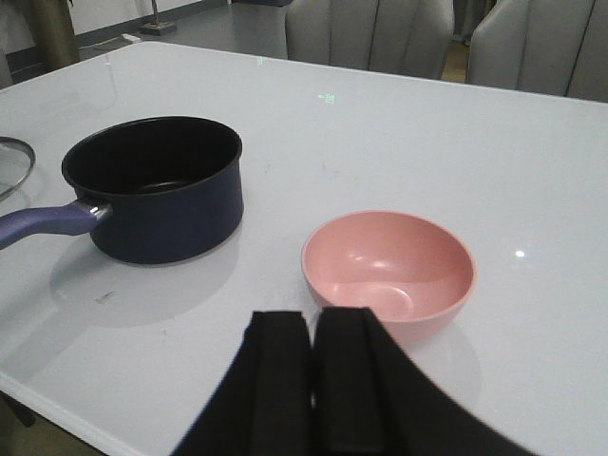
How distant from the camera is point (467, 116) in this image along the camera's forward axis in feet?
2.42

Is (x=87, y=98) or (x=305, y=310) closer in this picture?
(x=305, y=310)

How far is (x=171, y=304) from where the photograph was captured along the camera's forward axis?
41.1 centimetres

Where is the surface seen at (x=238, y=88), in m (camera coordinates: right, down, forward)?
(-0.113, -0.234, 0.855)

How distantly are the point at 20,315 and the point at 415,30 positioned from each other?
44.43 inches

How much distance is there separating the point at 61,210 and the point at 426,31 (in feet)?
3.47

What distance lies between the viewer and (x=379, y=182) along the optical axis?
576 mm

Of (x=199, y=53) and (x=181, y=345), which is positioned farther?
(x=199, y=53)

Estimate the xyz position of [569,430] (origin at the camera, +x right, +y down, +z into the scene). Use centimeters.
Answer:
(17.7, 14.1, 31.1)

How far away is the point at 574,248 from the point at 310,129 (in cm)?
38.8

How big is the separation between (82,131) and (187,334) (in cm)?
46.7

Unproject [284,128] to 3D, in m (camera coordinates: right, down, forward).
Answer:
(-0.025, -0.134, 0.712)

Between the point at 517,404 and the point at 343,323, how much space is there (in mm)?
287

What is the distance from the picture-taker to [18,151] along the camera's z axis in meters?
0.66

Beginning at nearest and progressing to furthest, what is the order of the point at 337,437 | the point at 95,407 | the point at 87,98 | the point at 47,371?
the point at 337,437, the point at 95,407, the point at 47,371, the point at 87,98

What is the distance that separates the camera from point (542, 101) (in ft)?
2.56

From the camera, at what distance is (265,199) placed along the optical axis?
1.802 feet

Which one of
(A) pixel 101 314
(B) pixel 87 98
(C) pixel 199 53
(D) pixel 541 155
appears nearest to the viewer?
(A) pixel 101 314

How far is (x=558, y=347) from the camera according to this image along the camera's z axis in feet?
1.20

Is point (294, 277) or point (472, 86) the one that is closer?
point (294, 277)

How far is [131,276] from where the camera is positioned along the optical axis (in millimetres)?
441

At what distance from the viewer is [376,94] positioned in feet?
2.69

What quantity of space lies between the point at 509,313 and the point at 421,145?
318mm
